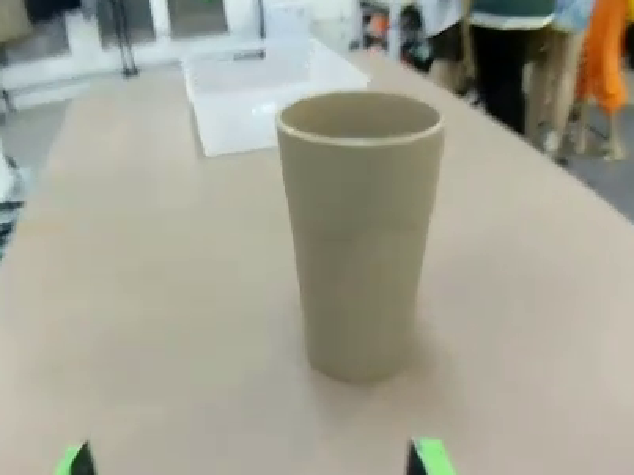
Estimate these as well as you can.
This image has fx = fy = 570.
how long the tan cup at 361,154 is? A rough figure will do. around 0.17 m
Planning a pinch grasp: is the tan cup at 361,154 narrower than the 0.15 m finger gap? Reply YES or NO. YES
